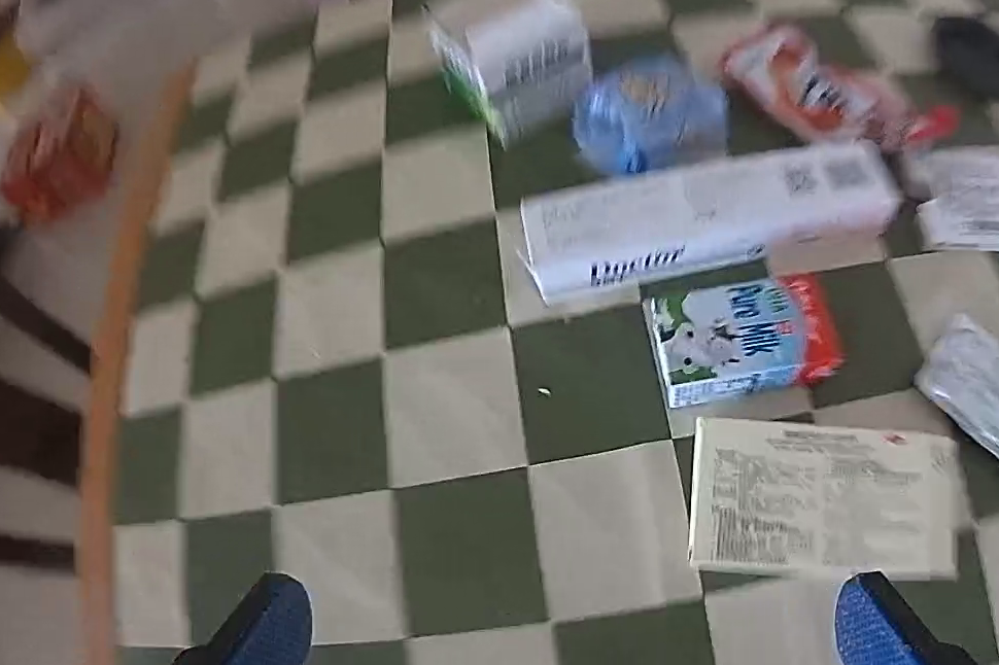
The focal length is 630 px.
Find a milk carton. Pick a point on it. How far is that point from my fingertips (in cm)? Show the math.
Where the fingertips would meet: pixel (571, 552), depth ≈ 13.1 cm
Milk carton: pixel (738, 343), depth ≈ 29.5 cm
Forward = object depth - fingertip depth = 29.5 - 13.1 = 16.4 cm
Right of the fingertips ≈ 8.0 cm
Down from the fingertips ≈ -5.7 cm
Distance = √(forward² + right² + down²) = √(16.4² + 8.0² + (-5.7)²) = 19.1 cm
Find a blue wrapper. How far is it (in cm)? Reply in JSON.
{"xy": [651, 111], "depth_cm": 34.2}
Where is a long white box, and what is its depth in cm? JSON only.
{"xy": [708, 219], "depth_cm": 31.0}
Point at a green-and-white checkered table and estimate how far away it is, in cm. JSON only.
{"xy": [404, 477], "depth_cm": 31.0}
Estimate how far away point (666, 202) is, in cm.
31.6
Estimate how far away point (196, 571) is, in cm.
30.4
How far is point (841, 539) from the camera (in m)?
0.273
